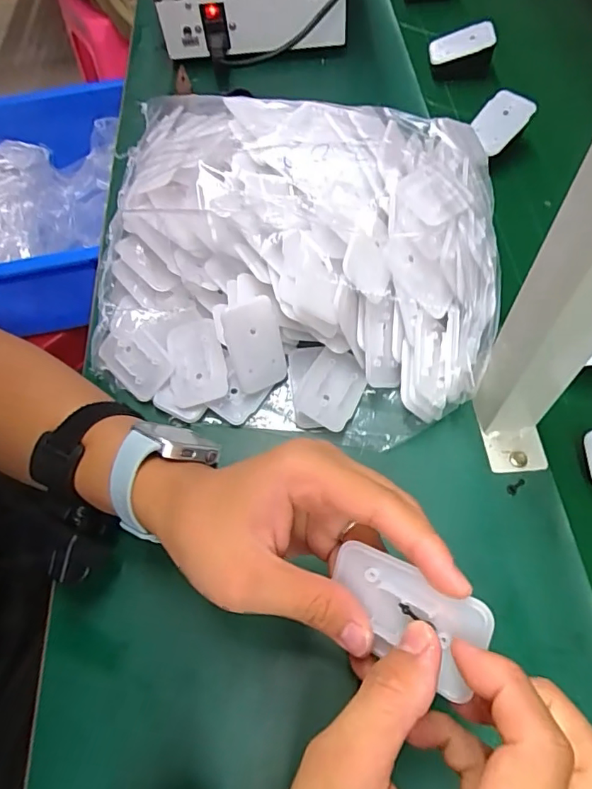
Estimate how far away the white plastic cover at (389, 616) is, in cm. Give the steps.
Endpoints: (332, 568), (489, 648)
Real size ≈ 7.3 cm
Apparent size = √((489 - 332)² + (648 - 568)²) = 176 px
Focal length ≈ 520 px
Distance from the camera = focal length · real size / apparent size = 520 · 7.3 / 176 = 21.6 cm
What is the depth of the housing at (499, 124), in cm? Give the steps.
Endpoints: (485, 152), (535, 103)
Real size ≈ 6.8 cm
Apparent size = √((535 - 485)² + (152 - 103)²) = 70 px
Distance from the camera = focal length · real size / apparent size = 520 · 6.8 / 70 = 50.5 cm
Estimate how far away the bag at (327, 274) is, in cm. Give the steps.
Endpoints: (97, 272), (499, 272)
Real size ≈ 32.2 cm
Apparent size = 499 - 97 = 402 px
Distance from the camera = focal length · real size / apparent size = 520 · 32.2 / 402 = 41.7 cm
